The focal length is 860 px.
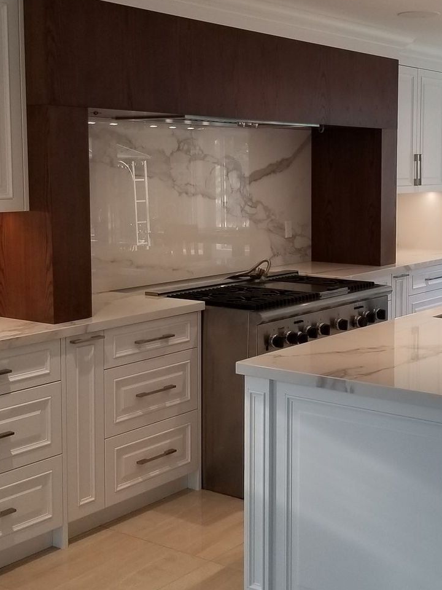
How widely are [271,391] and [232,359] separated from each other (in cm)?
124

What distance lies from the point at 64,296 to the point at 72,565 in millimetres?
1051

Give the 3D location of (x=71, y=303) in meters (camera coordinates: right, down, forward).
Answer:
(-0.62, 0.04, 3.57)

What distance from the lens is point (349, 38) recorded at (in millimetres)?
5025

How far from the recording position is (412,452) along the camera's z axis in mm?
2495

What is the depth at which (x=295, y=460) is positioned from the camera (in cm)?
274

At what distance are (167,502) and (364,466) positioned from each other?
1622 mm

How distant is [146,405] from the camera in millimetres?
3831

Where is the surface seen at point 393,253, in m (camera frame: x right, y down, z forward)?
(1.13, -0.27, 5.62)

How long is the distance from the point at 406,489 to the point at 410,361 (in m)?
0.44

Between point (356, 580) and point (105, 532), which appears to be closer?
point (356, 580)

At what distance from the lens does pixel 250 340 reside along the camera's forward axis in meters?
3.90

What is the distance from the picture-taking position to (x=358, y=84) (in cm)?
512

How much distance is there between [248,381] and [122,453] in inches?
45.2

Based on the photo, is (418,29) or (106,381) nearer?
(106,381)

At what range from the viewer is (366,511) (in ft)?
8.56

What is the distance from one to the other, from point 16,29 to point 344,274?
2515 millimetres

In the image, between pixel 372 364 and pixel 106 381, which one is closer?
pixel 372 364

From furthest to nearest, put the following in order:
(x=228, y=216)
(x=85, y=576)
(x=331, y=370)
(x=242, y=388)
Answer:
1. (x=228, y=216)
2. (x=242, y=388)
3. (x=85, y=576)
4. (x=331, y=370)

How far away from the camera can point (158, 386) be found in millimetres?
3876

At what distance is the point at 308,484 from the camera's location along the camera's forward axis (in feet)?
8.93

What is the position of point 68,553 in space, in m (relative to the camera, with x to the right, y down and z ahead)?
(-0.61, 1.03, 3.49)

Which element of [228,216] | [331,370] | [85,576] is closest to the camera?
[331,370]
